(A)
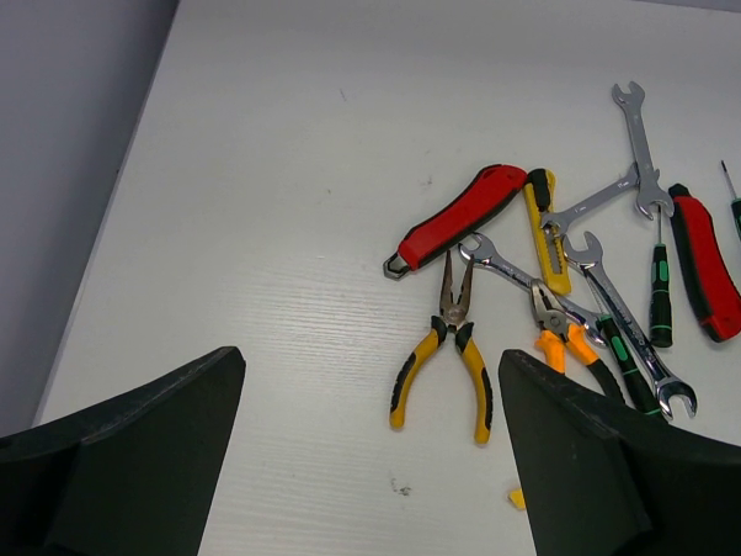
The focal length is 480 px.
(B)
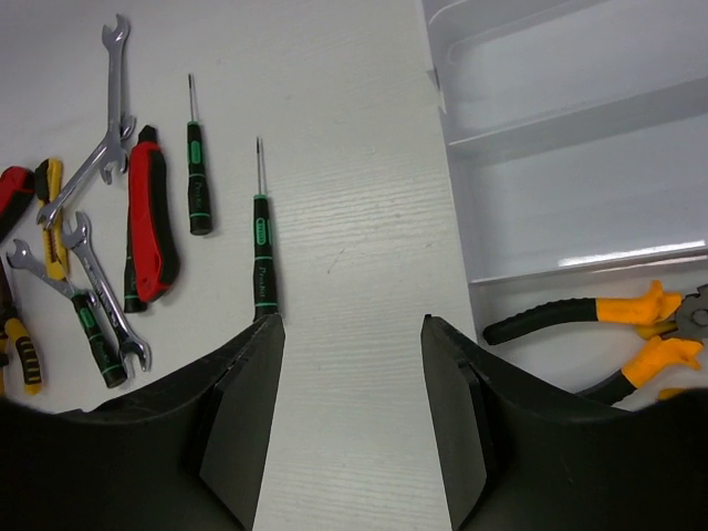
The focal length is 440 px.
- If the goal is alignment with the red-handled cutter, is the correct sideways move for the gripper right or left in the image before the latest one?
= right
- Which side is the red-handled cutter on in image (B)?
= left
